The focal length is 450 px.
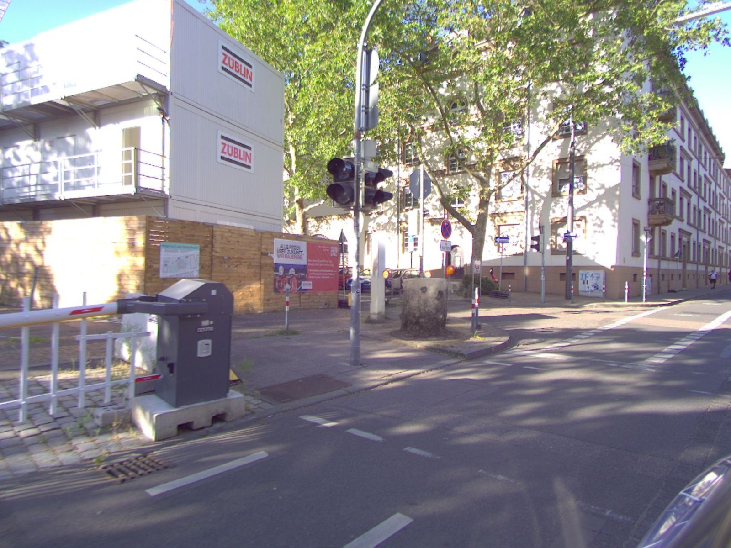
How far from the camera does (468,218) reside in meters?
29.9

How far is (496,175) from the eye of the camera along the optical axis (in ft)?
94.1

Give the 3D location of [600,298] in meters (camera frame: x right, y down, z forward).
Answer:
(11.04, 1.12, 22.41)

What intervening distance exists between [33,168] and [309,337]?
40.2 feet

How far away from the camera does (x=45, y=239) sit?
1254 centimetres

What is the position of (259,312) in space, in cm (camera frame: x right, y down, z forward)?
(-326, 113, 1366)

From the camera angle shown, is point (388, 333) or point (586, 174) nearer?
point (388, 333)

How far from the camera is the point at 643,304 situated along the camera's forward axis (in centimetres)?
2147

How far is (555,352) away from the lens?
8.84 m

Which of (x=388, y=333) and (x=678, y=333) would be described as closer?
(x=388, y=333)

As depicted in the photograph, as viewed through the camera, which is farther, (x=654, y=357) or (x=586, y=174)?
(x=586, y=174)

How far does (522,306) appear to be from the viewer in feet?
61.9

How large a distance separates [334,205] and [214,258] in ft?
20.5

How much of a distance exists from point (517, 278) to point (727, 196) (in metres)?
51.7

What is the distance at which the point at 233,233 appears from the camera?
1285 centimetres

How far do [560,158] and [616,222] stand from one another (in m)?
4.54

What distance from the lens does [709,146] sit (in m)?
48.3

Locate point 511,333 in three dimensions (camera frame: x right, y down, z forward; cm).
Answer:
(351, 139, 1130)

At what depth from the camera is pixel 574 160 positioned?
25.9 meters

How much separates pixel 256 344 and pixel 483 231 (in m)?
18.3

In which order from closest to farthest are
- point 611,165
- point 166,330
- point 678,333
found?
1. point 166,330
2. point 678,333
3. point 611,165

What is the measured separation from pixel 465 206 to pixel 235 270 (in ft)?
66.6

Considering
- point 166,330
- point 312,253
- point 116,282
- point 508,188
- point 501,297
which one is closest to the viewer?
point 166,330
